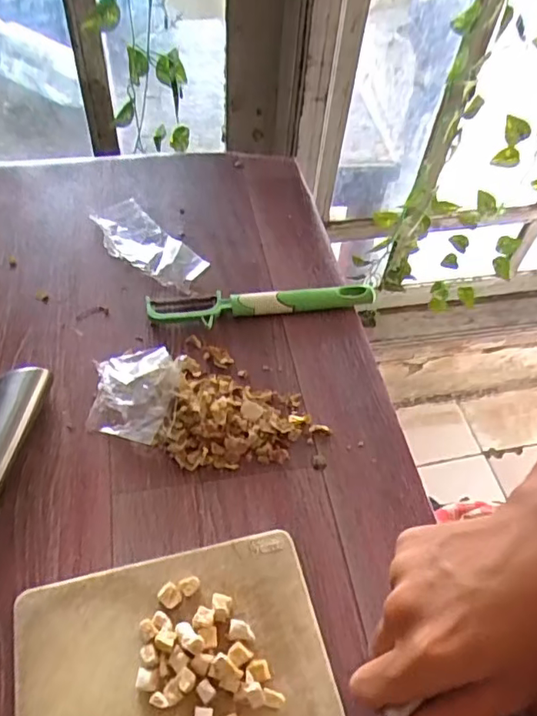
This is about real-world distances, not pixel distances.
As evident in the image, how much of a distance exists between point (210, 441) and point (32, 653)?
0.14m

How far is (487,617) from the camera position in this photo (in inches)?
9.47

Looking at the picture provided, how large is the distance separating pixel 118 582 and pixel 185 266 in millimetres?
241

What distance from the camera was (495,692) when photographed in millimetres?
237

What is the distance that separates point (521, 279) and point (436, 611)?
1.09 metres

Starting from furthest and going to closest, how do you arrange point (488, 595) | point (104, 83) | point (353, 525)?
point (104, 83)
point (353, 525)
point (488, 595)

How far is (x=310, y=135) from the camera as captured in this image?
665mm

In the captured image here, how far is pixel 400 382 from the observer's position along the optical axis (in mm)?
1213

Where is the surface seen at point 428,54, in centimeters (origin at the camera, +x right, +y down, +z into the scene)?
(22.5, -42.6, 78.6)

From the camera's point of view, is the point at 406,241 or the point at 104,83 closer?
the point at 104,83

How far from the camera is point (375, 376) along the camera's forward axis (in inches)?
15.74

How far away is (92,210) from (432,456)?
953mm

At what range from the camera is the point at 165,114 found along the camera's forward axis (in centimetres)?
65.8

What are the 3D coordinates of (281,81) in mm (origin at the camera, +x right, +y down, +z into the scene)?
(14, -313, 634)

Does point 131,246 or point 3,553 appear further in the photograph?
point 131,246

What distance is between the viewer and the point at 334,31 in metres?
0.55

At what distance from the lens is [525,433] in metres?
1.29

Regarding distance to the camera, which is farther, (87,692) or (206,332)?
(206,332)

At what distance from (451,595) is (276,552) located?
0.10 m

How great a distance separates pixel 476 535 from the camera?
0.27 metres

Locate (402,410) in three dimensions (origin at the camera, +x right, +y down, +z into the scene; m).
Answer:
(0.308, 0.121, 1.284)

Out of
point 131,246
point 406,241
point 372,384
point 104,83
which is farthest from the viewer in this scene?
point 406,241

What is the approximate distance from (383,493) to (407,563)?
0.08 metres
